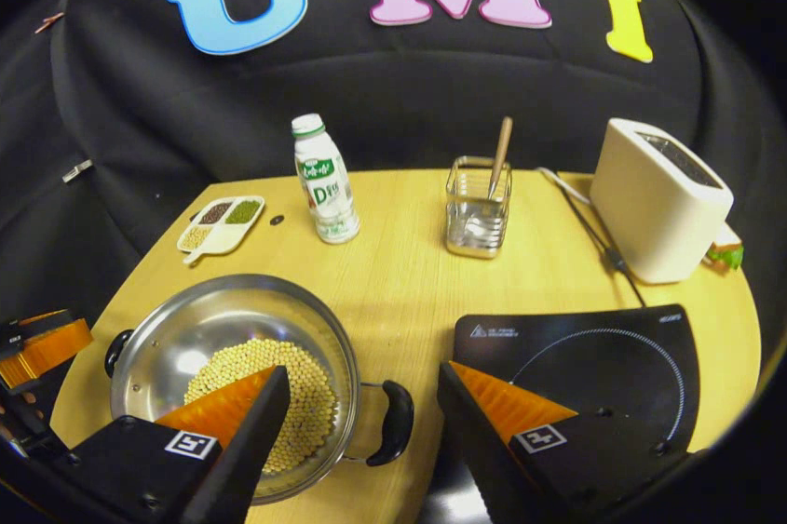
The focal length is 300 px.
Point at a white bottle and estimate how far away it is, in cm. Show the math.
Position in the image: (325, 178)
Endpoints: (303, 186), (347, 171)
Apparent size = √((347 − 303)² + (186 − 171)²) = 46 px
True size ≈ 6.2 cm
Depth = focal length × true size ÷ apparent size = 300 × 6.2 ÷ 46 = 40.4 cm
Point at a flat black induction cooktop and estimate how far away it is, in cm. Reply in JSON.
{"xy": [601, 355], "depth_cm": 18.6}
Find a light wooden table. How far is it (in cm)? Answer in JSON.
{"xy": [405, 270], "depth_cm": 38.5}
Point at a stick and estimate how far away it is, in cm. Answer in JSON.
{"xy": [502, 151], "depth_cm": 35.8}
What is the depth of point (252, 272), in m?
0.448
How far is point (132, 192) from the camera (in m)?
0.693
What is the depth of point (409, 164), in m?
0.691
